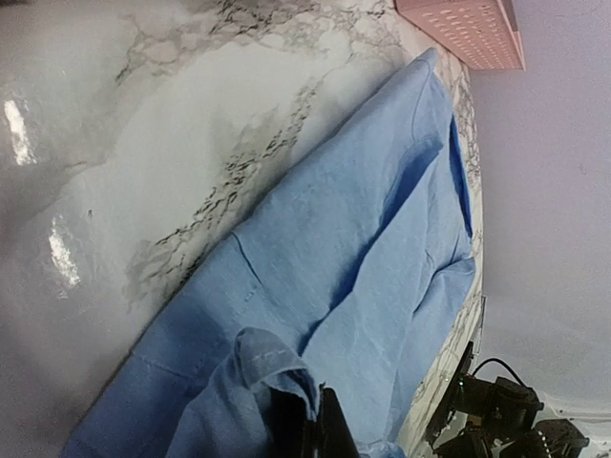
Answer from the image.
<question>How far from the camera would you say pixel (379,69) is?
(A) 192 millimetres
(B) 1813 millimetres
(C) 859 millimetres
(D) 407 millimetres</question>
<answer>A</answer>
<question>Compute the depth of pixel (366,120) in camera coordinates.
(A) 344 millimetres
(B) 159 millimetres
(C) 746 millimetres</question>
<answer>B</answer>
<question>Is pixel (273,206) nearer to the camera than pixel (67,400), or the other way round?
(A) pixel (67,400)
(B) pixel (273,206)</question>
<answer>A</answer>
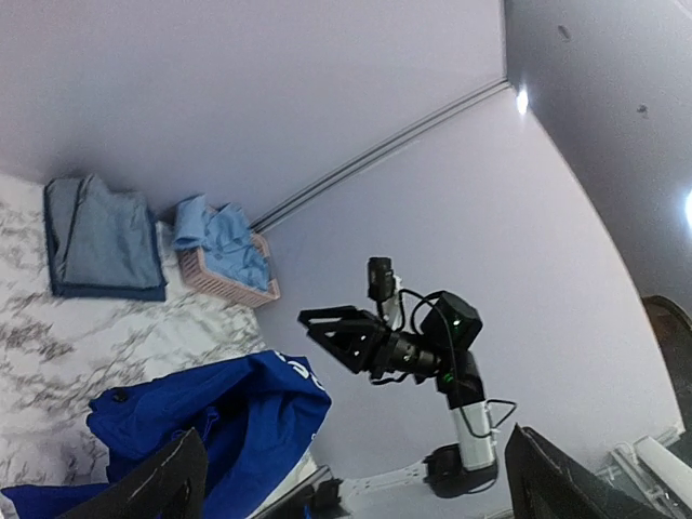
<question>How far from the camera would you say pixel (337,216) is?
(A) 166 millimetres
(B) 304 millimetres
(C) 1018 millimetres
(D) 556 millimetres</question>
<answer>C</answer>
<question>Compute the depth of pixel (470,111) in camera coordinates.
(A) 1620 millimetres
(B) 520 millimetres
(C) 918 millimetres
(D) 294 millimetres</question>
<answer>C</answer>
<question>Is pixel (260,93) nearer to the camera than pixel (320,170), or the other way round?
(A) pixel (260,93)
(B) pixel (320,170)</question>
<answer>A</answer>
